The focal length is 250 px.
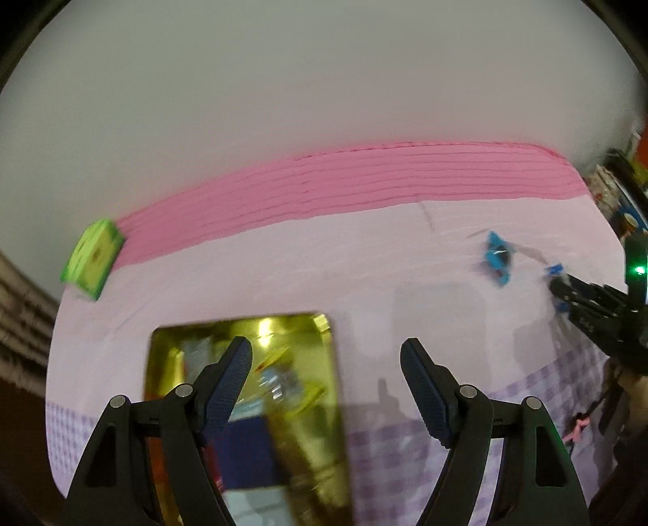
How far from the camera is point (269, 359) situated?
20.5cm

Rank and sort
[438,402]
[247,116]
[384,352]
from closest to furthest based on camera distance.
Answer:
[438,402]
[384,352]
[247,116]

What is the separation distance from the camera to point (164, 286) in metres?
0.278

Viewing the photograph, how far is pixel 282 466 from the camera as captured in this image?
0.144 metres

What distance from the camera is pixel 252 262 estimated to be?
0.278 m

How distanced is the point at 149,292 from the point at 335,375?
0.864ft

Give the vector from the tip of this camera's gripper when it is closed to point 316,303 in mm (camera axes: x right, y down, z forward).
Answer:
(-8, -5, 111)

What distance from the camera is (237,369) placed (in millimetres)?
91

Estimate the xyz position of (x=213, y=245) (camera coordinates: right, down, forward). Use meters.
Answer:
(-0.145, -0.036, 0.303)

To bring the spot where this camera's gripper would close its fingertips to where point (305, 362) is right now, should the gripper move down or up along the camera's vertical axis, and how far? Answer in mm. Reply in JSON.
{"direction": "down", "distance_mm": 44}

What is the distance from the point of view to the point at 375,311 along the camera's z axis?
0.230m

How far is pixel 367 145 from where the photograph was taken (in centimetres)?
37.3

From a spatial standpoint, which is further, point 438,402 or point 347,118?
point 347,118

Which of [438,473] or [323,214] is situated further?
[323,214]

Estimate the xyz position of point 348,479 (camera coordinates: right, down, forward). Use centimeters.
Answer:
(1.9, 16.7, 15.0)

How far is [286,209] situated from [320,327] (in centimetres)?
18.0

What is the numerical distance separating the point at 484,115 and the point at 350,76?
262 millimetres

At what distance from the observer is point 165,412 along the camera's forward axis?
0.057m

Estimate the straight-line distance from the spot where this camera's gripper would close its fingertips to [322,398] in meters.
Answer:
0.094

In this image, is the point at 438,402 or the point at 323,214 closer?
the point at 438,402

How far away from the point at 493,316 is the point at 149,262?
0.447 metres

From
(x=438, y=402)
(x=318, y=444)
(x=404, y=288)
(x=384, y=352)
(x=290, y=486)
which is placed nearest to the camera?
(x=438, y=402)

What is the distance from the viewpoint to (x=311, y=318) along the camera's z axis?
0.640ft

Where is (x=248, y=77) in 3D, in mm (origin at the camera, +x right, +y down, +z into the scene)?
(-104, -270, 254)

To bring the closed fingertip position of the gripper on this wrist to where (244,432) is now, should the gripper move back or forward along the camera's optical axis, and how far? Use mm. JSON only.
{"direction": "forward", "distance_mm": 20}

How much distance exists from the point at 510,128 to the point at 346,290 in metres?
0.477

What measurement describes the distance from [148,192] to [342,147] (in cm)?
36.5
